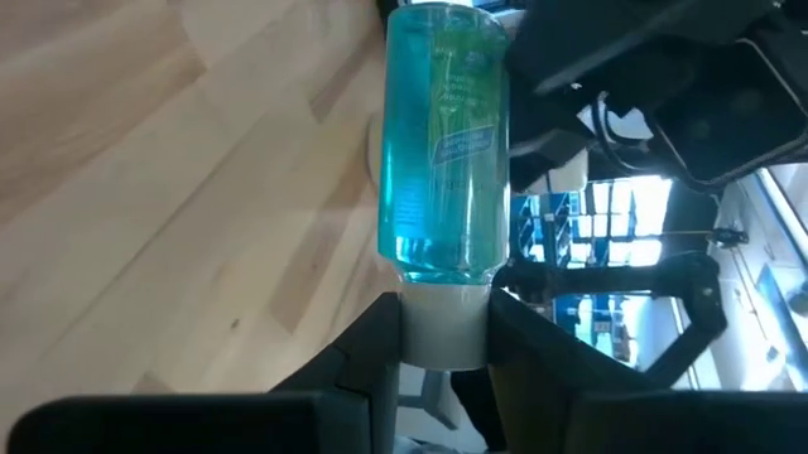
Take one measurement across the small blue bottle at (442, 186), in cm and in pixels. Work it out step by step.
Real span ≈ 3.2 cm
Endpoints: (381, 184), (508, 189)
Span in the image = sqrt((508 - 381)^2 + (189 - 184)^2) = 127 px
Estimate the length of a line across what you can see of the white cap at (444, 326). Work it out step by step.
Real span ≈ 1.9 cm
Endpoints: (443, 369), (446, 286)
Span in the image = sqrt((446 - 443)^2 + (369 - 286)^2) = 83 px
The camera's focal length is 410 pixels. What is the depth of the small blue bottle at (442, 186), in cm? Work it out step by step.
Depth = focal length * real span / span in the image = 410 * 3.2 / 127 = 10.3 cm
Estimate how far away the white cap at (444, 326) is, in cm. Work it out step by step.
Depth = focal length * real span / span in the image = 410 * 1.9 / 83 = 9.4 cm
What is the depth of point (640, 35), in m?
0.10
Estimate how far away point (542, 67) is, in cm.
9.8
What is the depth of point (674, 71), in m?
0.15
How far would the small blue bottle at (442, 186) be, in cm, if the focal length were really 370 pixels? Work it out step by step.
Depth = focal length * real span / span in the image = 370 * 3.2 / 127 = 9.3 cm
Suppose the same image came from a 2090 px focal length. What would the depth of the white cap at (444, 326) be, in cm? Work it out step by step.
Depth = focal length * real span / span in the image = 2090 * 1.9 / 83 = 47.8 cm
